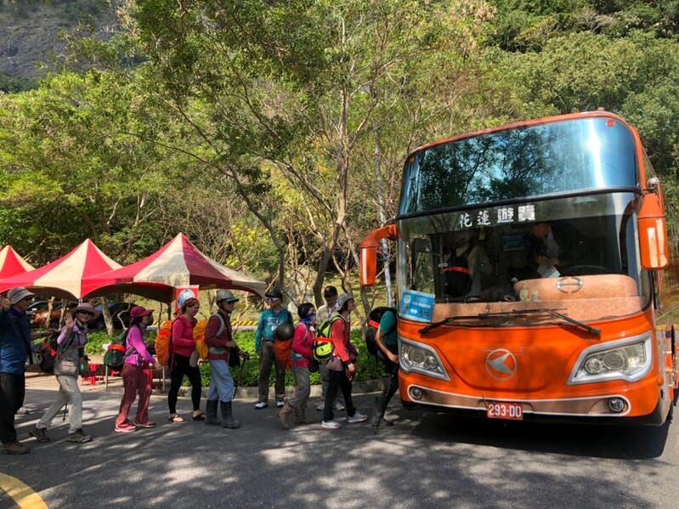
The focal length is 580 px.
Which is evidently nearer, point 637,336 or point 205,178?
point 637,336

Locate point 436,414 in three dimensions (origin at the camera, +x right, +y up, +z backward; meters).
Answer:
(1.24, -2.05, -7.39)

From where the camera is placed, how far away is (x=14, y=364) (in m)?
5.99

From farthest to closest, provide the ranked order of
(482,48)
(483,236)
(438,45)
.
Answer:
(482,48) → (438,45) → (483,236)

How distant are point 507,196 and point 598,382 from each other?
6.31ft

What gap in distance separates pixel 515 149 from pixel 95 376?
1070 cm

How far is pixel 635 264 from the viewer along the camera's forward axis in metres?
5.07

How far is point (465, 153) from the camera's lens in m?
6.17

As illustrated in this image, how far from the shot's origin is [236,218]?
21831 millimetres

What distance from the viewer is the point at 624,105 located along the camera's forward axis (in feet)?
94.2

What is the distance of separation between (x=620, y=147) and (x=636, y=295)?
142cm

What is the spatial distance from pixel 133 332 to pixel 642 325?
5504mm

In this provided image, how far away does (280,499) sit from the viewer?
14.5 ft

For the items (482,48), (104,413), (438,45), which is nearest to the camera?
(104,413)

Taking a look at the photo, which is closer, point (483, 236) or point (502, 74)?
point (483, 236)

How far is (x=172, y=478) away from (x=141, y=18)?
723 centimetres

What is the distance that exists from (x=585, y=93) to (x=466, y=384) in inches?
1095

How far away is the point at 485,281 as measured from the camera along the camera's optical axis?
18.8ft

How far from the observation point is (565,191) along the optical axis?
541cm

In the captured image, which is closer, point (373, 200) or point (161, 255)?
point (161, 255)

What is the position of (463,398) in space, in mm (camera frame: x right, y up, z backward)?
(1168, -1360, -5421)

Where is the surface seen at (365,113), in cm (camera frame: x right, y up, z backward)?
(60, 319, -1301)

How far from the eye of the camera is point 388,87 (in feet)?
46.0
